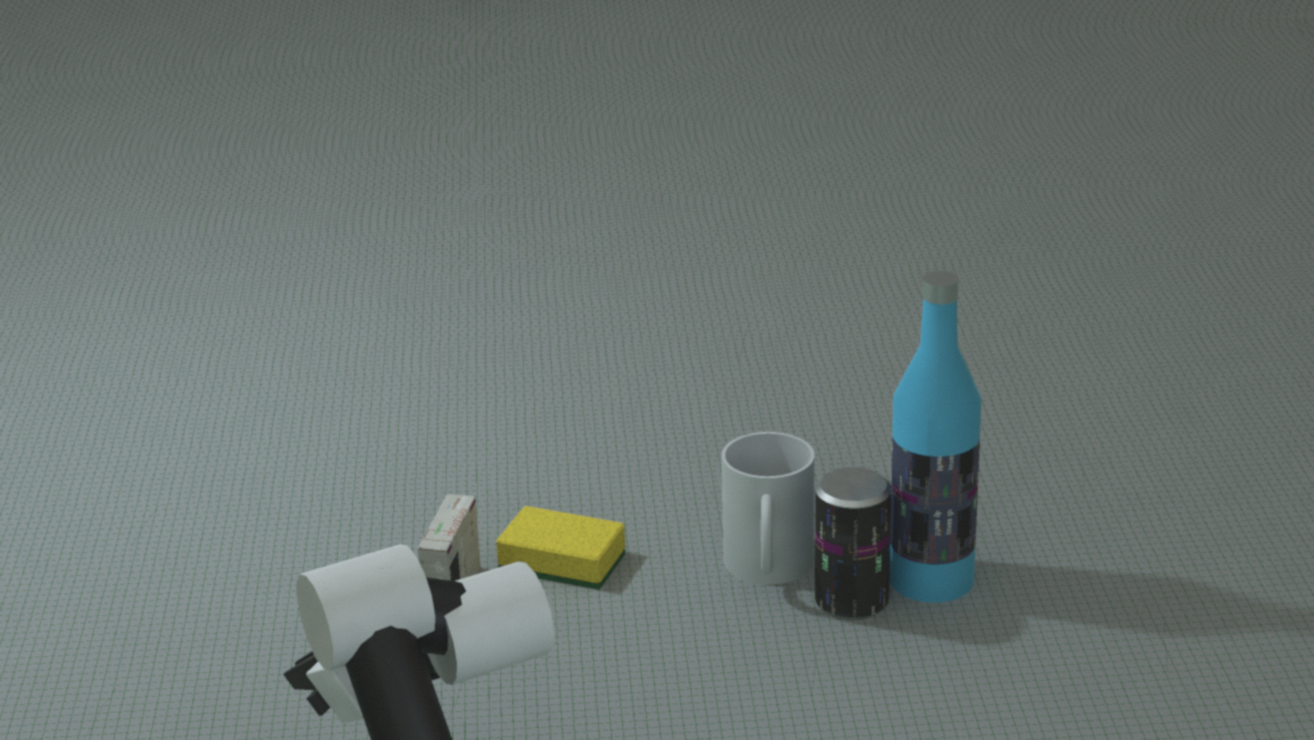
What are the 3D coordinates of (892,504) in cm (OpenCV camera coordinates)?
(20.8, 11.9, 204.6)

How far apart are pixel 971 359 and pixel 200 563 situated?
2.777 feet

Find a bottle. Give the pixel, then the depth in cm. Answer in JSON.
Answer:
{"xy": [935, 458], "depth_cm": 198.6}

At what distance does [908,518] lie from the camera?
202.6cm

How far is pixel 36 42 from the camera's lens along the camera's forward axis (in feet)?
11.327

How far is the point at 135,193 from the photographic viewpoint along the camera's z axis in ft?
9.613

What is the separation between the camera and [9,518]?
2.230 meters

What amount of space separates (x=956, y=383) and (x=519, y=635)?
1.738 feet

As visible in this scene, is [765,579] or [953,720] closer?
[953,720]

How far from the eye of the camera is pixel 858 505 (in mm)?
1976

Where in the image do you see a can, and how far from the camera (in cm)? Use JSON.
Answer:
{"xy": [852, 543], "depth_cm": 199.2}

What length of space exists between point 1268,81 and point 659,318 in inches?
42.45

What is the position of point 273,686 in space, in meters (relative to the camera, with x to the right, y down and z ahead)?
(-0.327, 0.270, 1.970)

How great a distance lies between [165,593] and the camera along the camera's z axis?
210.5cm

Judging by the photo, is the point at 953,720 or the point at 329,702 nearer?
the point at 329,702

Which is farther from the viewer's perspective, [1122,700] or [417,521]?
[417,521]

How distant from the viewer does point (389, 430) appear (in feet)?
7.753

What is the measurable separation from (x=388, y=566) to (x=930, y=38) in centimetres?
197.0

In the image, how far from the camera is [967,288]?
2617mm
